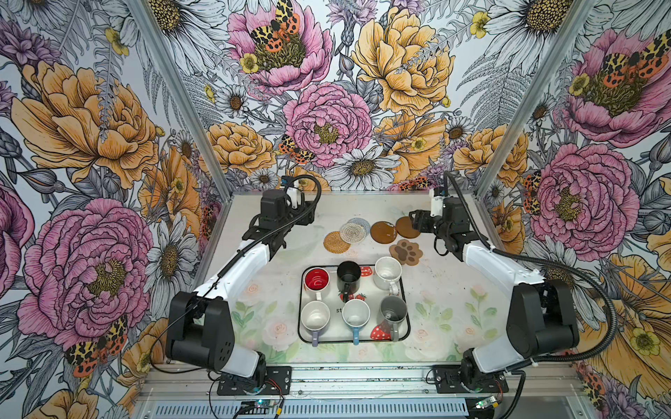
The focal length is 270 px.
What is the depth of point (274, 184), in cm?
126.1
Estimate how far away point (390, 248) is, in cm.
104.3
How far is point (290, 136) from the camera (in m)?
1.068
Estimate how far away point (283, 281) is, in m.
0.947
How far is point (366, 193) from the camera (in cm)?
130.3
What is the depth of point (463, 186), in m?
1.285
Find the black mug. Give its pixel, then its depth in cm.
(348, 273), 92.1 cm
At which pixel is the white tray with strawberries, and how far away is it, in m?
(332, 315), 0.877 m
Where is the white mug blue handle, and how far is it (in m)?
(356, 316), 0.859 m
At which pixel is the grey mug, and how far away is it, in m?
(394, 309), 0.849 m
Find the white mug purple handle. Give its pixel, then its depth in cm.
(316, 315), 85.4 cm
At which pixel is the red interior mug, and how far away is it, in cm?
(317, 279), 93.1 cm
